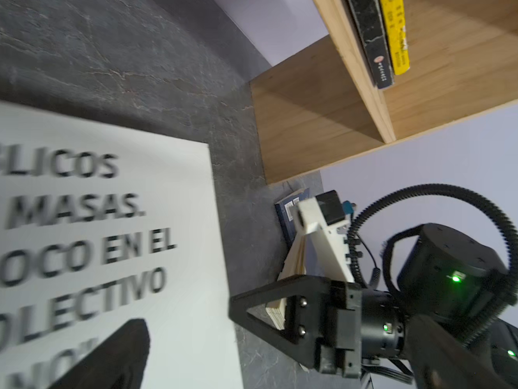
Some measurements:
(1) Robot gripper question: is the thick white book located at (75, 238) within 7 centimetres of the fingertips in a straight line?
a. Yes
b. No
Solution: b
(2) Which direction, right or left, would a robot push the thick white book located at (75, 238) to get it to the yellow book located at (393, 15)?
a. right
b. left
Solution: a
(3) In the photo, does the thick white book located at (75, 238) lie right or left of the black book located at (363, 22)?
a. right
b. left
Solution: b
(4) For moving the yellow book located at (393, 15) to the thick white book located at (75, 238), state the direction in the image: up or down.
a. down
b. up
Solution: a
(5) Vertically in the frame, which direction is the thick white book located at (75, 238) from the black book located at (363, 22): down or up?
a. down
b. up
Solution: a
